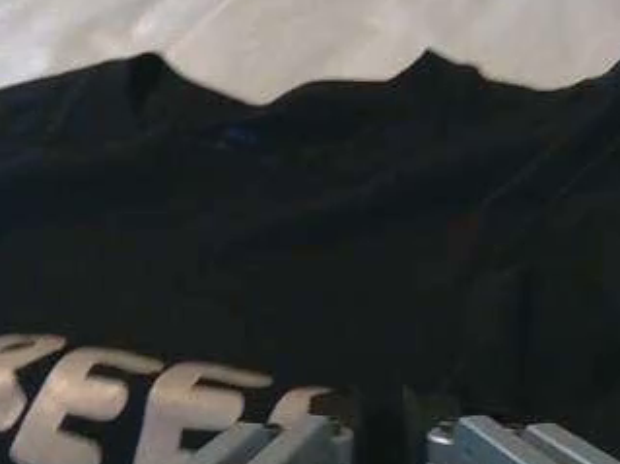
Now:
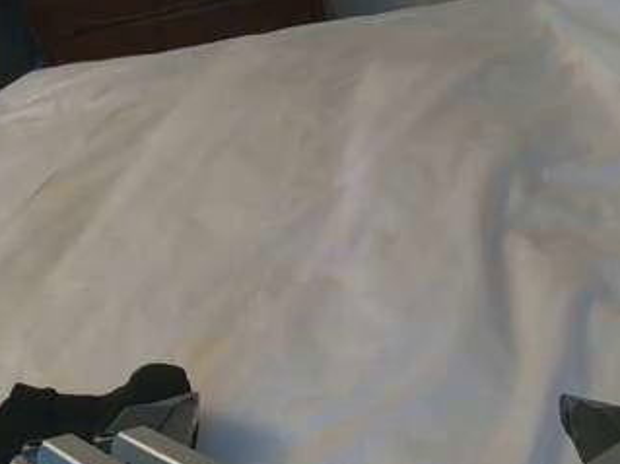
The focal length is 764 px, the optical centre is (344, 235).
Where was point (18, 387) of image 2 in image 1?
[426, 56]
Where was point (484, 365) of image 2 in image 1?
out of view
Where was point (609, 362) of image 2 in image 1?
out of view
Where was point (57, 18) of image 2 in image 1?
out of view
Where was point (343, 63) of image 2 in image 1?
out of view
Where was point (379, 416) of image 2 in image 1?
out of view
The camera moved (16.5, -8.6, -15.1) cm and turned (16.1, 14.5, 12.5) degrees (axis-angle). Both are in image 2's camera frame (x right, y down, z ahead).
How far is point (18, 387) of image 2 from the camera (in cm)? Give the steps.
Match in image 1: (426, 56)
Lens distortion: small
With the camera's turn undone = (426, 56) rotated by (-16.1, -14.5, -12.5) degrees = (215, 281)
Shift in x = 215 - 18 = 197 px
Pixels from centre = 215 - 344 = -129 px
Depth = (focal length * move right - pixels from centre * move ahead) / shift = (764 * 16.5 - (-129) * (-15.1)) / 197 = (12606 - 1947.9) / 197 = 10658.1 / 197 = 54.1 cm
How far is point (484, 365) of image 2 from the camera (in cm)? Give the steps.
Match in image 1: out of view, so can't triangulate
Depth ≈ 47.8 cm
